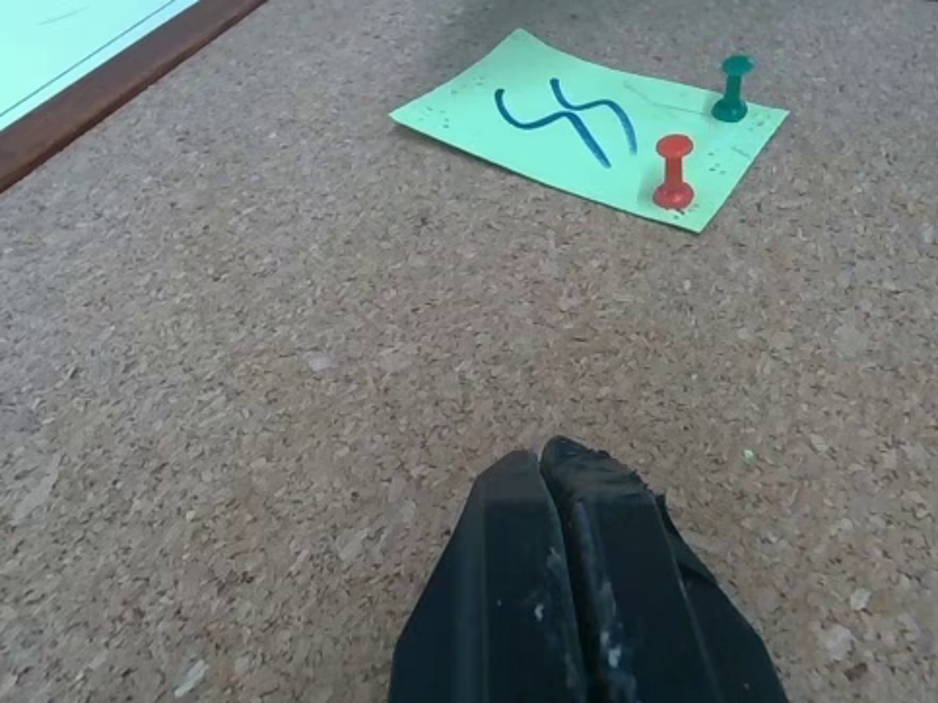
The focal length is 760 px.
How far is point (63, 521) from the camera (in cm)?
10.8
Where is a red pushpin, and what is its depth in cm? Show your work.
Position in the image: (676, 173)
Endpoints: (673, 134), (673, 208)
Apparent size = 208 - 134 = 74 px
True size: about 1.4 cm
Depth = focal length * true size / apparent size = 760 * 1.4 / 74 = 14.4 cm
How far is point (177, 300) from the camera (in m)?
0.139
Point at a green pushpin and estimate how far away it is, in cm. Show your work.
Position in the image: (733, 86)
Endpoints: (727, 122), (736, 54)
Apparent size = sqrt((736 - 727)^2 + (122 - 54)^2) = 69 px
True size: about 1.4 cm
Depth = focal length * true size / apparent size = 760 * 1.4 / 69 = 15.4 cm
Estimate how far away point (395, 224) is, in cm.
15.0
